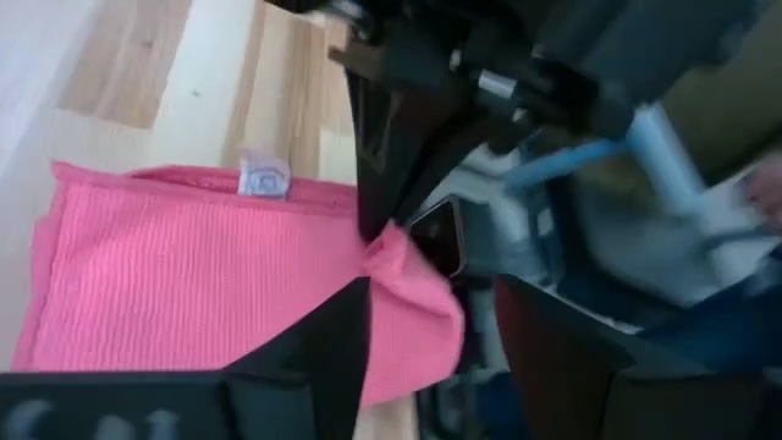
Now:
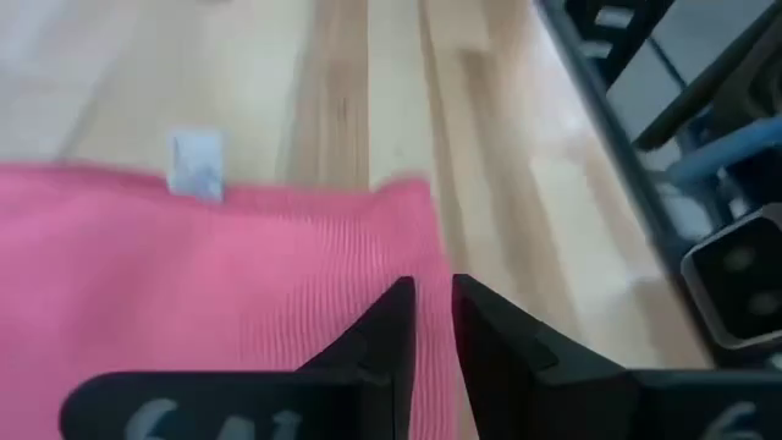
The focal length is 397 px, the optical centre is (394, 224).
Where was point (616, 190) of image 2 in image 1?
hidden
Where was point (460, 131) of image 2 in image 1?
[265, 91]
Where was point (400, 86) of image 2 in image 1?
[219, 36]
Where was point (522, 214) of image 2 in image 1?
[296, 173]
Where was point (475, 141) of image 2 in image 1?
[277, 103]
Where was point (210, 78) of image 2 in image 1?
out of view
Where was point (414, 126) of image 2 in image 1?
[221, 76]
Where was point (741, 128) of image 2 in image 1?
[555, 154]
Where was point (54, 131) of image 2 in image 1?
out of view
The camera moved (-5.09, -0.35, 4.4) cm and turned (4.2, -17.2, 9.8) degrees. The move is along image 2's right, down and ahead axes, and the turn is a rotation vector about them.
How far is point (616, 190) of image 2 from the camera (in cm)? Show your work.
In image 1: hidden, so can't triangulate
Depth by eye ≈ 21.1 cm
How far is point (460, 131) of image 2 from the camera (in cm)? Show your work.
In image 1: (265, 91)
Lens distortion: small
Without the rotation = (265, 91) rotated by (-4.2, 17.2, -9.8) degrees = (373, 141)
Shift in x = 373 − 460 = -87 px
Pixels from centre = 373 − 394 = -21 px
Depth = (focal length × move right − pixels from centre × move ahead) ÷ shift = (397 × (-5.09) − (-21) × 4.4) ÷ (-87) = (-2020.73 − (-92.4)) ÷ (-87) = -1928.33 ÷ (-87) = 22.2 cm
